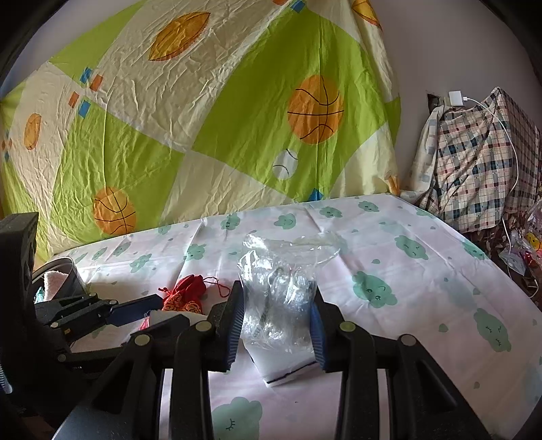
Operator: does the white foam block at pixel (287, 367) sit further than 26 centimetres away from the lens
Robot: No
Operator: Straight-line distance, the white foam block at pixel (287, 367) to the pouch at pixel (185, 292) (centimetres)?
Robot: ~14.5 centimetres
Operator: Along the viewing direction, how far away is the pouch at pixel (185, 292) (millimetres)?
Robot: ~217 millimetres
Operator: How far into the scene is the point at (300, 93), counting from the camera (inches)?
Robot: ~14.7 inches
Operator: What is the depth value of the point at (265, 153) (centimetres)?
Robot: ~43.7 centimetres
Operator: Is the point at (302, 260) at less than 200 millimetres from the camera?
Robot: Yes
